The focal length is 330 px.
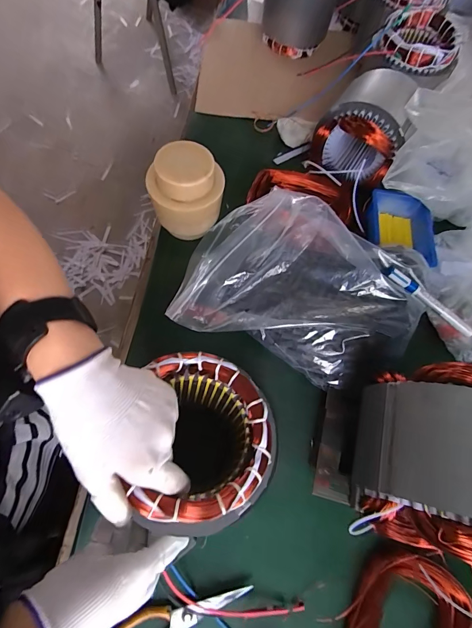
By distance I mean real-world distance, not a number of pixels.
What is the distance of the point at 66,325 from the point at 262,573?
36.3 cm

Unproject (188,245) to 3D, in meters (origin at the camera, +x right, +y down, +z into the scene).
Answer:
(-0.082, -0.119, 0.573)

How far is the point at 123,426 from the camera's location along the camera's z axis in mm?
225

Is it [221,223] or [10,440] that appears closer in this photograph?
[10,440]

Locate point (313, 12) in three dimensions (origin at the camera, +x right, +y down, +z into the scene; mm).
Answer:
(216, -848, 939)

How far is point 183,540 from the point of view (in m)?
0.30

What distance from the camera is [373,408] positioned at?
0.36 meters

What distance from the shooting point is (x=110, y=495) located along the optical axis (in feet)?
0.79

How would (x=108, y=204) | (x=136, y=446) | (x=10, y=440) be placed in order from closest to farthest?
(x=136, y=446) → (x=10, y=440) → (x=108, y=204)

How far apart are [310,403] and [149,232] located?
1290 millimetres

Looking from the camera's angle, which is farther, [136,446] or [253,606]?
[253,606]

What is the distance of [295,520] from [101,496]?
10.97 inches

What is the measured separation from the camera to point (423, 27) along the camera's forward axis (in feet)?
2.18

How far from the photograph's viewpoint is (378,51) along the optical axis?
619 millimetres

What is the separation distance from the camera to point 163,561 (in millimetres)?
281

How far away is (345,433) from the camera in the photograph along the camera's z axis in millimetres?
437

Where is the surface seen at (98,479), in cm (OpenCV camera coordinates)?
(-9.9, 11.9, 23.4)

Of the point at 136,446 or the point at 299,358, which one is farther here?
the point at 299,358

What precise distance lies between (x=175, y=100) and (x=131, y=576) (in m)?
2.46

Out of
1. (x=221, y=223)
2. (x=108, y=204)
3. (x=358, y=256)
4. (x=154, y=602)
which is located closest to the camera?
(x=154, y=602)

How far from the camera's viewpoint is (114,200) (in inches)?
64.95

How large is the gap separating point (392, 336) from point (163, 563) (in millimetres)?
349

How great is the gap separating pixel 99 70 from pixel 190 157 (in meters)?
2.40
